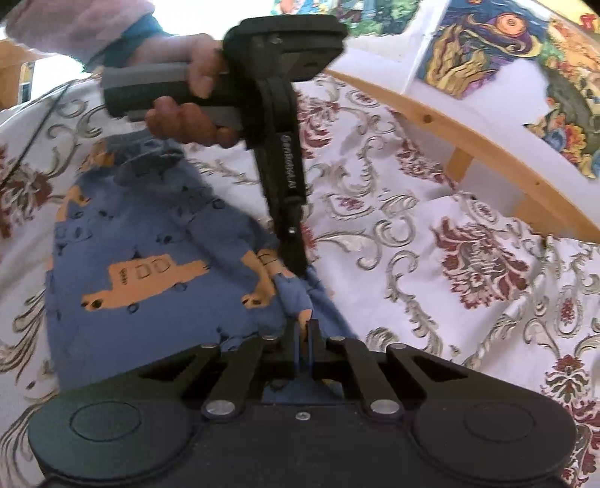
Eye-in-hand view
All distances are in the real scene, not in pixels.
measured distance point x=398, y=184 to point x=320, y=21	13.4 in
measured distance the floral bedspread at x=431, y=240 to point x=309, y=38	10.9 in
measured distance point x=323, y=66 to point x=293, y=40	2.1 in
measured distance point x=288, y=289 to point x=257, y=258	1.6 in
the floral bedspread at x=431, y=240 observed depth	13.3 in
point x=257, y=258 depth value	9.0 in
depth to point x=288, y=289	8.2 in
